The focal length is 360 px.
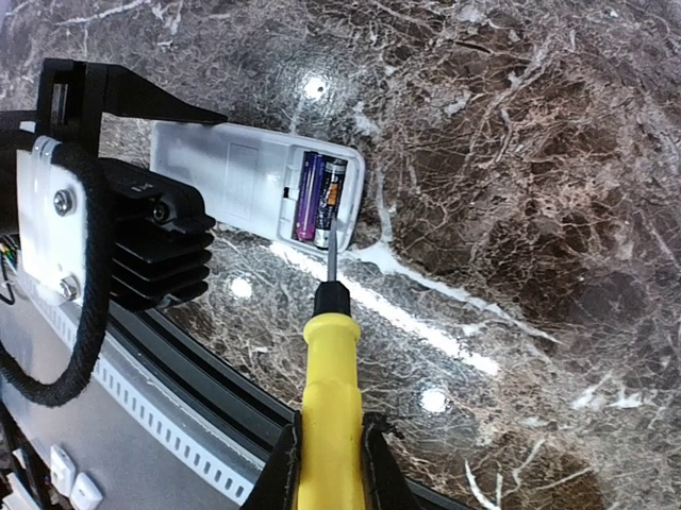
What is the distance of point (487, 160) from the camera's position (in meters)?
0.154

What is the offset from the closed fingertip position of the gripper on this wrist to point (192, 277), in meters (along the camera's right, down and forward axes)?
(-0.038, -0.046, 0.000)

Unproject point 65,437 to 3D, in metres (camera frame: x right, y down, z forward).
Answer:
(-0.360, 0.246, 0.362)

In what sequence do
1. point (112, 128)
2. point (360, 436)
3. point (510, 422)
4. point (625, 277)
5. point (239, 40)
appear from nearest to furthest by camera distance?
point (360, 436) → point (625, 277) → point (510, 422) → point (239, 40) → point (112, 128)

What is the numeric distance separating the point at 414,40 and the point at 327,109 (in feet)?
0.190

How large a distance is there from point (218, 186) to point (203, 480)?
244 mm

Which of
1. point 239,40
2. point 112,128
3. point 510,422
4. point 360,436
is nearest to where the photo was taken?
point 360,436

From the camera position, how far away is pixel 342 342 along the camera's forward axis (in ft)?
0.361

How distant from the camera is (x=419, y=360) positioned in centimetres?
18.0

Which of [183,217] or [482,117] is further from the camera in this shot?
[482,117]

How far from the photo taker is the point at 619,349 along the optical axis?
14.0 cm

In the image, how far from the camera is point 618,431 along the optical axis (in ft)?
0.468

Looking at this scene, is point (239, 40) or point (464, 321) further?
point (239, 40)

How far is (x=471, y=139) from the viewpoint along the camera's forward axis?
155 mm

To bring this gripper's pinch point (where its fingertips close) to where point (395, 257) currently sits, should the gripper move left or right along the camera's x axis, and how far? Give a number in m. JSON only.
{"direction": "right", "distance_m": 0.031}

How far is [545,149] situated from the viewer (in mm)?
143

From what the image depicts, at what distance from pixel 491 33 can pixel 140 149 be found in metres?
0.232

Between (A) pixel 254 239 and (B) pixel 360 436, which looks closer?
(B) pixel 360 436

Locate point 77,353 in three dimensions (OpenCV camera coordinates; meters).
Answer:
(-0.057, 0.022, 0.067)

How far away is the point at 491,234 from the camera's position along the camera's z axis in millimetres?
159

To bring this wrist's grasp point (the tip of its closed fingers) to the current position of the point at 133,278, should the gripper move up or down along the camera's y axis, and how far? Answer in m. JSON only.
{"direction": "up", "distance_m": 0.046}

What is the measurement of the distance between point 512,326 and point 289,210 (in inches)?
4.83

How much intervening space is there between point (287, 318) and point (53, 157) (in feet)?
0.495

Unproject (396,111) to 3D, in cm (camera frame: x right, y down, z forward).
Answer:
(3.2, -7.0, 16.6)

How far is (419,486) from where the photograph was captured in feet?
0.622

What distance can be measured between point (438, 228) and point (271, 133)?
0.303 ft

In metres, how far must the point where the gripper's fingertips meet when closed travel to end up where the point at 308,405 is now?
0.013
